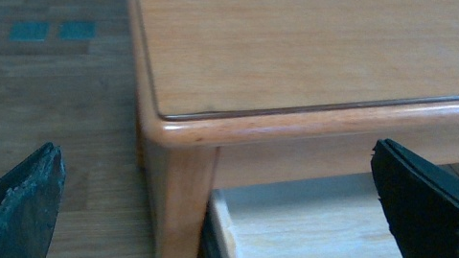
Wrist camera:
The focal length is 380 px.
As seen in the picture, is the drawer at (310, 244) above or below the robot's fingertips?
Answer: In the picture, the drawer at (310, 244) is below the robot's fingertips.
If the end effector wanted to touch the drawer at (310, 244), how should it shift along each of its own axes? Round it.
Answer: You'd move 5 inches right, 12 inches down and 8 inches forward.
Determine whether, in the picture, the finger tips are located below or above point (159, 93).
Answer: In the picture, the finger tips are below point (159, 93).
